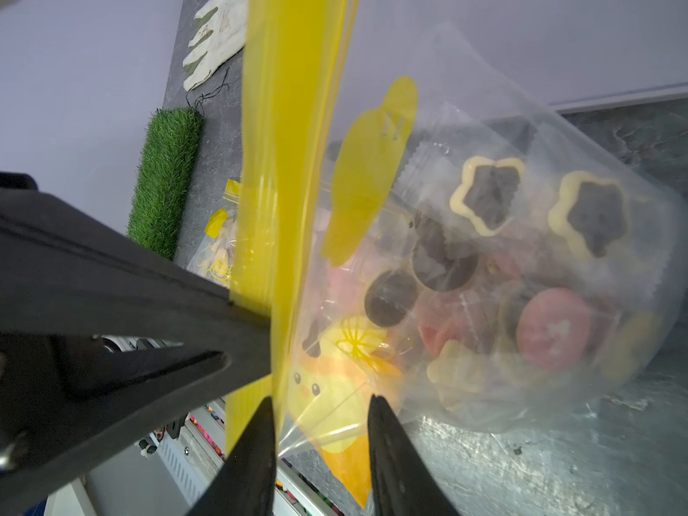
Query: Please tell me the depth of the grey marbled tabletop at [575, 469] as seen from the camera. Reply in plain English.
Result: The camera sees the grey marbled tabletop at [575, 469] at a depth of 16.6 centimetres.
Query: Give me the depth of the surface at [90, 41]. Reply in plain English.
Result: The surface at [90, 41] lies at roughly 51.1 centimetres from the camera.
Query: I'm trying to tell which is farther from the camera, the surface at [244, 440] or the surface at [173, 486]. Reply in plain English.
Result: Comparing how far the surface at [244, 440] and the surface at [173, 486] are from the camera, the farther is the surface at [173, 486].
Query: Measure how far the grey marbled tabletop at [575, 469] and the surface at [505, 43] are from each other. Reply in plain English.
Result: The estimated distance from the surface at [505, 43] to the grey marbled tabletop at [575, 469] is 24.3 centimetres.
Query: Estimate the depth separation of the surface at [101, 61] relative to the surface at [644, 70]. Reply in plain English.
Result: Subtracting the depth of the surface at [644, 70] from that of the surface at [101, 61] gives 36.4 centimetres.
Query: Relative to the camera, is the surface at [505, 43] farther off than the surface at [247, 188]?
Result: Yes.
